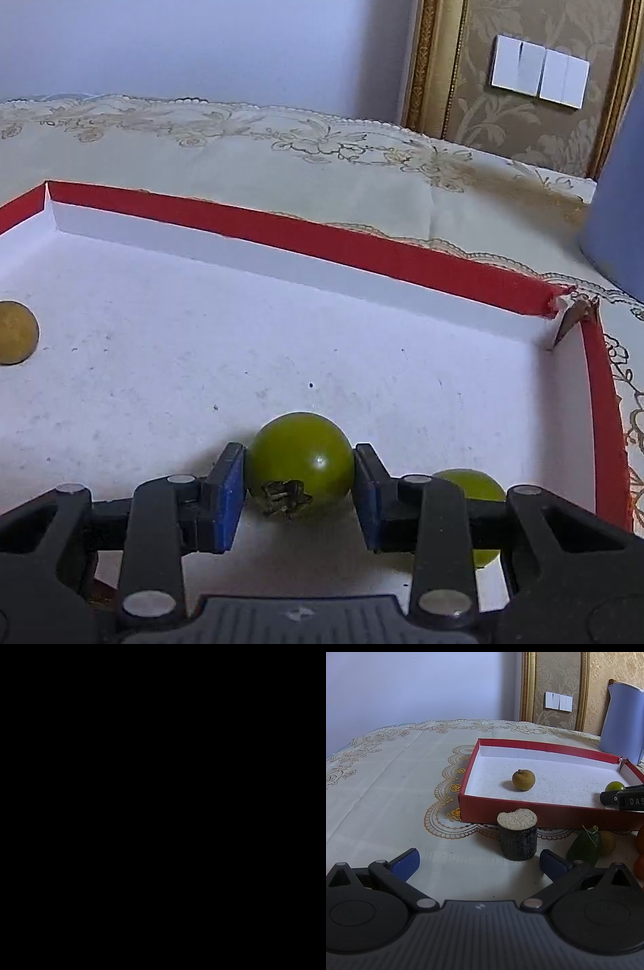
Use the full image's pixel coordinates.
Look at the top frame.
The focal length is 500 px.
Looking at the green tomato located at (301, 464) and the red box located at (304, 234), what sits nearer the lens is the green tomato.
From the lens, the brown longan located at (6, 333) is about 17.9 cm away.
From the viewpoint of this photo, the surface at (381, 216) is 35.0 cm away.
The distance between the lens and the surface at (447, 640) is 4.9 cm.
In the real scene, the brown longan located at (6, 333) and the green tomato located at (301, 464) are separated by 14.1 cm, point to point.
The photo places the surface at (24, 261) at a depth of 25.6 cm.
